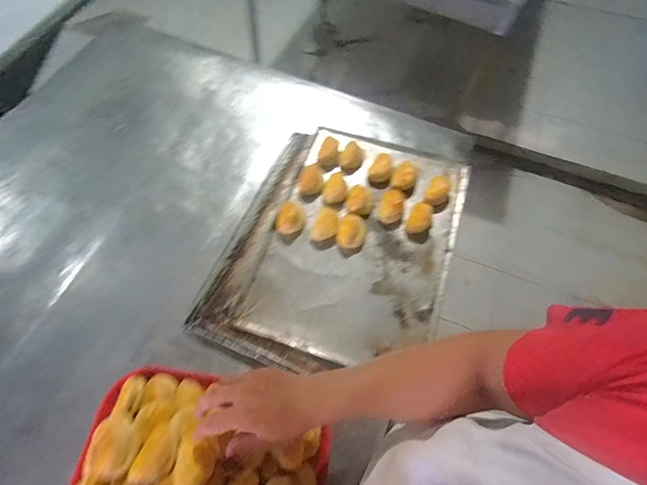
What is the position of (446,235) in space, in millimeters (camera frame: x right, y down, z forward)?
(227, -13, 650)

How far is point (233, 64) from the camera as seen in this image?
885 millimetres

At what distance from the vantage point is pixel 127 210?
68.7 centimetres

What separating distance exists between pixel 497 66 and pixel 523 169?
1.765 feet

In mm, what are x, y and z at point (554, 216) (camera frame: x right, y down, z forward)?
(1106, -124, 1685)

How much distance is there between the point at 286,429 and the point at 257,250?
0.33 meters

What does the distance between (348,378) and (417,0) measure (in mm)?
1282

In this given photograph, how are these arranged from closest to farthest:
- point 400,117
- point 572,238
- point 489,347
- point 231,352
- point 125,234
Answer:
1. point 489,347
2. point 231,352
3. point 125,234
4. point 400,117
5. point 572,238

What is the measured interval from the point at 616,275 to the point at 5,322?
211.8 centimetres

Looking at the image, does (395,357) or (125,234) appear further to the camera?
(125,234)

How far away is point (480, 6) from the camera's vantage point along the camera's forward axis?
1109 mm

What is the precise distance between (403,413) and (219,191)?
0.53 metres

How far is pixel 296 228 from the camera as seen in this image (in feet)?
2.13

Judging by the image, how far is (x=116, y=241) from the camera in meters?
0.66

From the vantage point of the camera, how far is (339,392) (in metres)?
0.42

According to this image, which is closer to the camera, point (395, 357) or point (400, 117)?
point (395, 357)

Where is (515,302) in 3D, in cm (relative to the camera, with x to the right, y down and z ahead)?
(82.2, 25.7, 150.9)

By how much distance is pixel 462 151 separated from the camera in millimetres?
799

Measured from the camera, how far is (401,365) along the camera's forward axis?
1.393ft

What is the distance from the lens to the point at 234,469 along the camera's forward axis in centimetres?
48.1

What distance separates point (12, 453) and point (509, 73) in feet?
7.28

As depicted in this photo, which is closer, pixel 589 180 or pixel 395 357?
pixel 395 357

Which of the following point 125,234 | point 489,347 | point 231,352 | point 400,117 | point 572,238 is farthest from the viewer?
point 572,238
